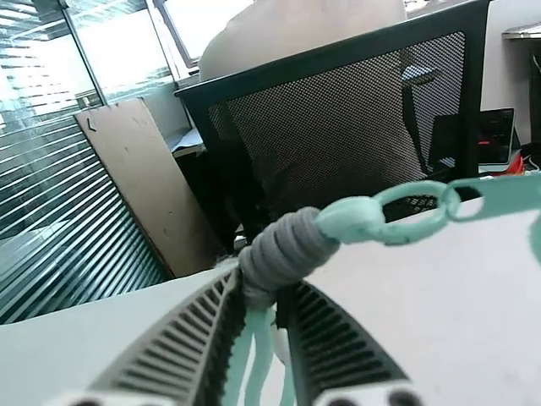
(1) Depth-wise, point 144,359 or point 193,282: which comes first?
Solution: Point 144,359, it seems.
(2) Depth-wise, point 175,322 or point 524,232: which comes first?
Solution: Point 175,322, it seems.
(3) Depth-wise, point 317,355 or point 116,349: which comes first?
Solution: Point 317,355, it seems.
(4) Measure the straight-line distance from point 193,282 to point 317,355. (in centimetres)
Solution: They're about 41.0 cm apart.
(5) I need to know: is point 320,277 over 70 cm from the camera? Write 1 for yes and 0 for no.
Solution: 0
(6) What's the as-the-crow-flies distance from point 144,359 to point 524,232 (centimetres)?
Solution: Roughly 35.5 cm in a straight line.
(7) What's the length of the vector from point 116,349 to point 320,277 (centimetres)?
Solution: Straight line: 23.5 cm.
